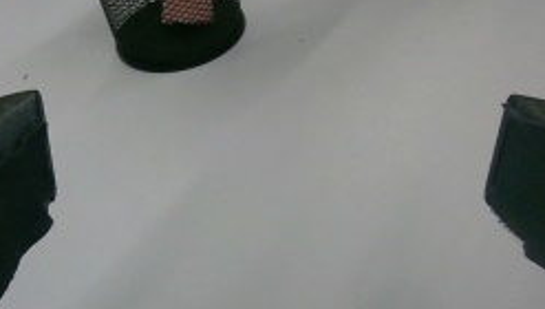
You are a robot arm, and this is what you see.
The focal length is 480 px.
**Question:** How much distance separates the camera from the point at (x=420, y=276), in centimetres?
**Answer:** About 16.9 cm.

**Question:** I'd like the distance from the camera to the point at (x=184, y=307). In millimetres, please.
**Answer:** About 169 mm.

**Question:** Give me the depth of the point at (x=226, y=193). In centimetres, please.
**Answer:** About 20.5 cm.

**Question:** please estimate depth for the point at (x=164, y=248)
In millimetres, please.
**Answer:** About 188 mm.

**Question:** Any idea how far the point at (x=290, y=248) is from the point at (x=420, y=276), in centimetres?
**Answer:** About 4.6 cm.

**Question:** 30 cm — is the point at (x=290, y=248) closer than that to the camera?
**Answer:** Yes.

